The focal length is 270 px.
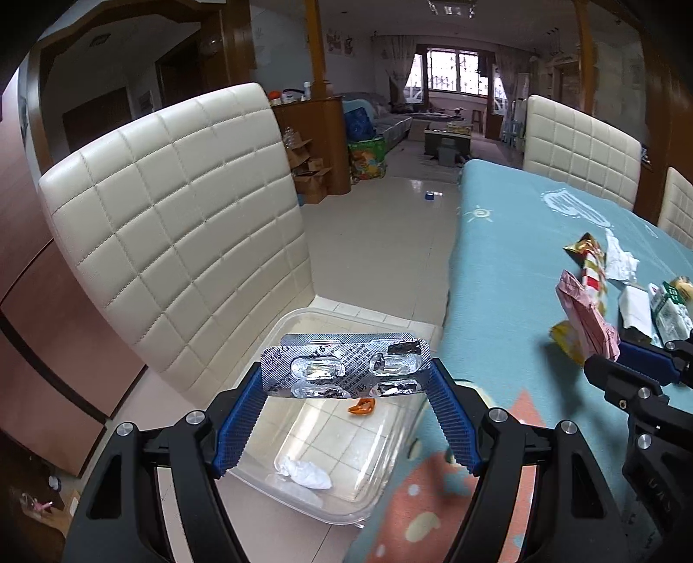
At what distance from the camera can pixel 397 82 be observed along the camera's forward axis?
4.182 meters

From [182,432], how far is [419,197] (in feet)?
7.512

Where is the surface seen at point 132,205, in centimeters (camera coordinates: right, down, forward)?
(-25.4, -10.5, 22.6)

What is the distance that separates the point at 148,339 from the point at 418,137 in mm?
4558

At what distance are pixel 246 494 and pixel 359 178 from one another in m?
2.544

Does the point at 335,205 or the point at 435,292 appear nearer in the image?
the point at 435,292

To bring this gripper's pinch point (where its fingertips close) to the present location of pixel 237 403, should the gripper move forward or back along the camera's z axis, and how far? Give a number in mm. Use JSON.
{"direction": "back", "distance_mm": 48}

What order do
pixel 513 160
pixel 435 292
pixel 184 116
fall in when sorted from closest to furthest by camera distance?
pixel 184 116 < pixel 435 292 < pixel 513 160

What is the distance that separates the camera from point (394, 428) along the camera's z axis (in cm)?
39.8

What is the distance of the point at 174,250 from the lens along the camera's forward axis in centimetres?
29.6

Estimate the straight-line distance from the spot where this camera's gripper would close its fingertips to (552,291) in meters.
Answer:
0.204

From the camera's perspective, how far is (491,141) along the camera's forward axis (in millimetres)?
4034

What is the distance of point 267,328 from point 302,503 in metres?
0.358

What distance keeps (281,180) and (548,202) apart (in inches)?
18.34

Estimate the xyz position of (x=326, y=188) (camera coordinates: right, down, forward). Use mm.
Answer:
(-176, -923, 2194)

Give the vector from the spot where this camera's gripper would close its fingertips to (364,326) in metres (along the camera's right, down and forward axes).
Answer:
(0.025, 0.012, 0.251)

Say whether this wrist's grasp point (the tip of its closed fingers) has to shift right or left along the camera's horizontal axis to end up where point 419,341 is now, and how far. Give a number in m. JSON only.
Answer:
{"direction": "right", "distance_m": 0.031}

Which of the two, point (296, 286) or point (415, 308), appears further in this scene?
point (415, 308)

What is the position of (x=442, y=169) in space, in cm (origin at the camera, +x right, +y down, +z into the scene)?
(107.1, -141.3, 263.4)

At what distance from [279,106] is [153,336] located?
2.239 m

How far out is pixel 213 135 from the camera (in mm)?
299

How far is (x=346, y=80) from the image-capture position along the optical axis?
3308 mm

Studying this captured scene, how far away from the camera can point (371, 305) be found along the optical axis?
4.105 ft

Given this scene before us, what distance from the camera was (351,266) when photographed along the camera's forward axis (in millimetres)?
1471

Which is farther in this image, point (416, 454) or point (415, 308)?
point (415, 308)

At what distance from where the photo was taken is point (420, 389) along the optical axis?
0.109 m

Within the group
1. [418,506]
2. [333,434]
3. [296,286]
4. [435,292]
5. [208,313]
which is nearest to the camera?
[418,506]
